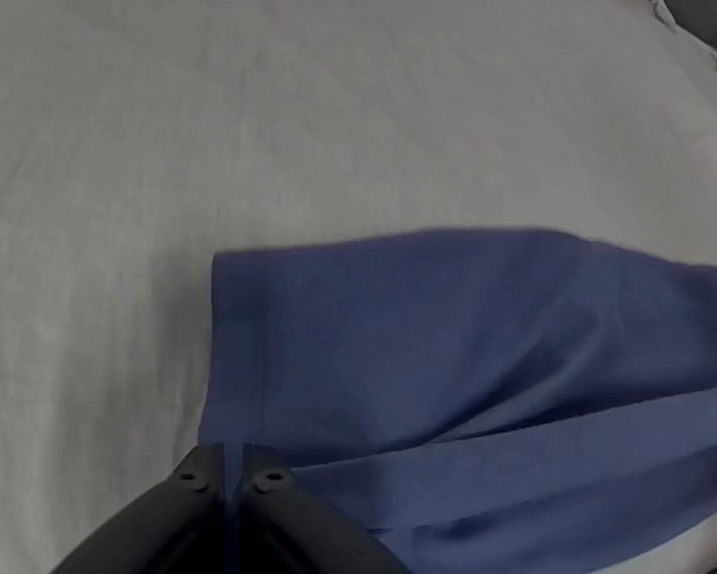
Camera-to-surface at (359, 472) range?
158 millimetres
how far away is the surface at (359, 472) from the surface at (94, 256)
141 millimetres
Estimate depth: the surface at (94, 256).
167 millimetres
